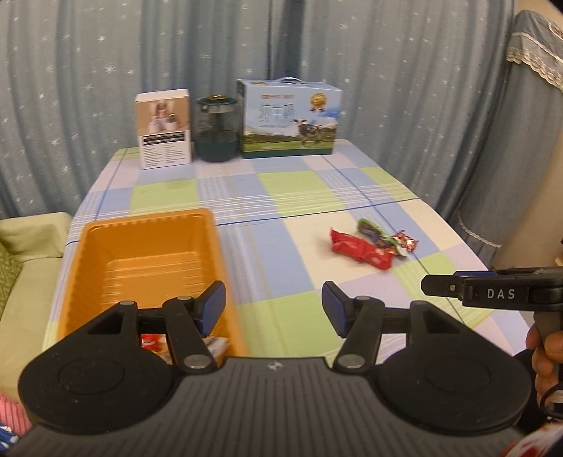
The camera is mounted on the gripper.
| measured distance the curtain near (88, 71) to the white box near (163, 128) | 39.8 cm |
| measured depth of the cow-printed carton near (290, 117) | 66.4 cm |
| the orange tray near (148, 225) camera distance | 36.9 cm |
| depth to the curtain near (88, 71) | 56.2 cm |
| Euclidean the dark green jar near (218, 128)–the orange tray near (148, 225) | 35.1 cm |
